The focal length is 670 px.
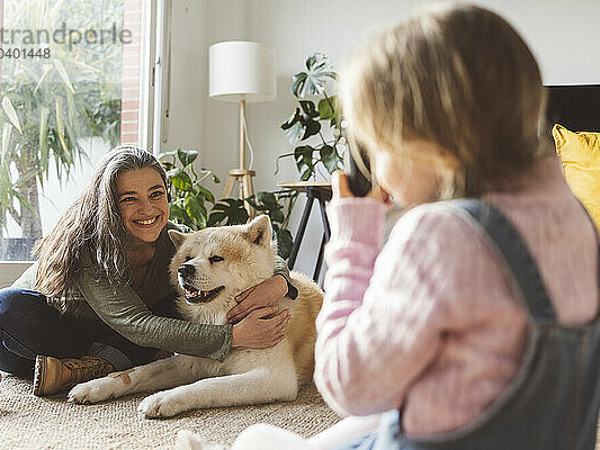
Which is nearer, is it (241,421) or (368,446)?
(368,446)

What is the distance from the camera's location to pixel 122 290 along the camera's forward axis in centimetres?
180

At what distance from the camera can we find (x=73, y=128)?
3.27 m

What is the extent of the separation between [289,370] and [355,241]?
3.86 ft

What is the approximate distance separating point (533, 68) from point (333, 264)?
281mm

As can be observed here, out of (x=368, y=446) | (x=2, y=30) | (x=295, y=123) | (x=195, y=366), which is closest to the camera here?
(x=368, y=446)

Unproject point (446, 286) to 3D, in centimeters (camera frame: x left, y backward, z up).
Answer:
(-12, -57, -5)

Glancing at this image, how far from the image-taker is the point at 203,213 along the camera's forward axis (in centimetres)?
324

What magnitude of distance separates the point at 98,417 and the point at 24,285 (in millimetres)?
652

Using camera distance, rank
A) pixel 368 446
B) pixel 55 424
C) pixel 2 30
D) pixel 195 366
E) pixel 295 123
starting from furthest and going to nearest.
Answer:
pixel 295 123 > pixel 2 30 > pixel 195 366 > pixel 55 424 > pixel 368 446

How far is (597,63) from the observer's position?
3.59 m

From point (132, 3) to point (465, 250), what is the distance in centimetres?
350

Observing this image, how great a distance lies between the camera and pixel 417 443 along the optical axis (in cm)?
61

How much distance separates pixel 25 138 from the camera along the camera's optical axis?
298cm

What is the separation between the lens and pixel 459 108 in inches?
23.4

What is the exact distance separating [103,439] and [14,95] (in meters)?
1.95

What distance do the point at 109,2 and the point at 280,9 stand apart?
1.14m

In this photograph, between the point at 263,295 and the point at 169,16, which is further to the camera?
the point at 169,16

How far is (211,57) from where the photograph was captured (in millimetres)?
3788

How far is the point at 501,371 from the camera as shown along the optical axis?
0.58m

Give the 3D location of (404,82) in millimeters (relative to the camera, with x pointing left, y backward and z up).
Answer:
(-95, -605, 129)

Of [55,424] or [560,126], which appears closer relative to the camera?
[55,424]

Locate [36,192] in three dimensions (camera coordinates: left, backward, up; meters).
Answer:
(1.21, -3.08, 0.15)
